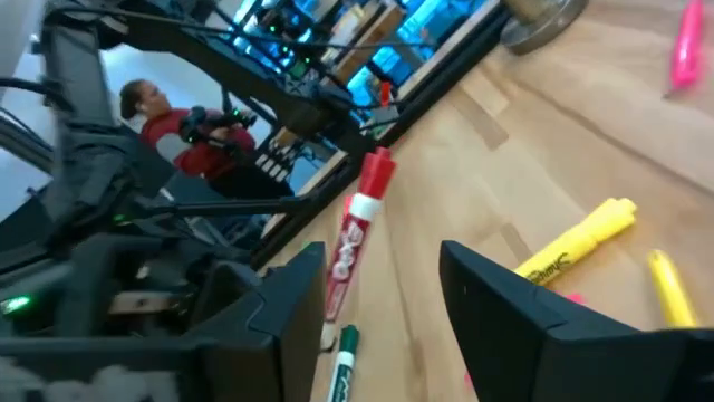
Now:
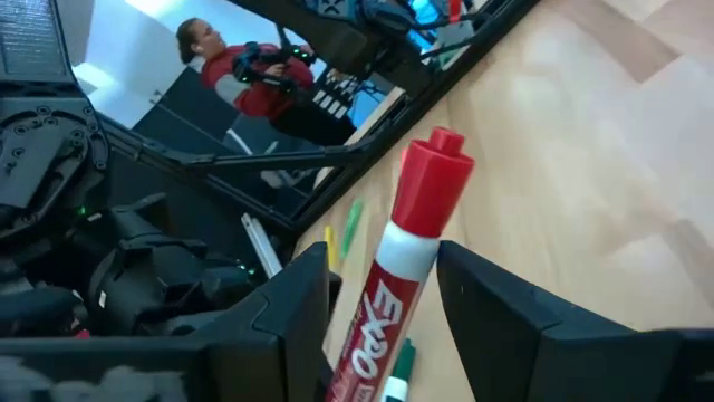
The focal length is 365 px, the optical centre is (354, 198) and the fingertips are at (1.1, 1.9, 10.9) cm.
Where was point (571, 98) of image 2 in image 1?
[457, 160]
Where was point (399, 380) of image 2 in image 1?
[348, 353]
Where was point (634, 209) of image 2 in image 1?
[488, 220]
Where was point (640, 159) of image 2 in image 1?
[492, 193]
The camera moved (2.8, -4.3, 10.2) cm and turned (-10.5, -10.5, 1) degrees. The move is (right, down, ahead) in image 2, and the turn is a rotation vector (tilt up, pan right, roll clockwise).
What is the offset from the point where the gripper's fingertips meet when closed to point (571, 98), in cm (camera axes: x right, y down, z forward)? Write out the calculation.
In image 1: (457, 160)
Lens distortion: small, but the parallax is too slight for a reliable depth
Estimated depth ≈ 25.8 cm
Right of the camera ≈ 15.5 cm
Down from the camera ≈ -7.1 cm
From the fingertips = (right, down, depth) - fingertips = (15.5, -7.1, 25.8) - (1.1, 1.9, 10.9) = (14.4, -9.0, 14.9) cm
Would the fingertips close on that exact spot? no
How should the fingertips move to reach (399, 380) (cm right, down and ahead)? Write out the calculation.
In image 1: (348, 353)
Lens distortion: small
With the camera's turn undone = (348, 353) rotated by (10.5, 10.5, -1) degrees = (416, 280)
Disparity in y = 280 - 380 = -100 px
Pixels from centre = 280 - 198 = 82 px
Depth = (focal length × move down - pixels from centre × move ahead) / disparity = (365 × (-4.3) - 82 × 10.2) / (-100) = (-1569.5 - 836.4) / (-100) = -2405.9 / (-100) = 24.1 cm
Right of the camera = (x - centre x) × depth / focal length = (399 - 354) × 24.1 / 365 = 3.0 cm
Down from the camera = (y - centre y) × depth / focal length = (380 - 198) × 24.1 / 365 = 12.0 cm
From the fingertips = (right, down, depth) - fingertips = (3.0, 12.0, 24.1) - (1.1, 1.9, 10.9) = (1.9, 10.1, 13.2) cm
Would the fingertips close on that exact spot? no
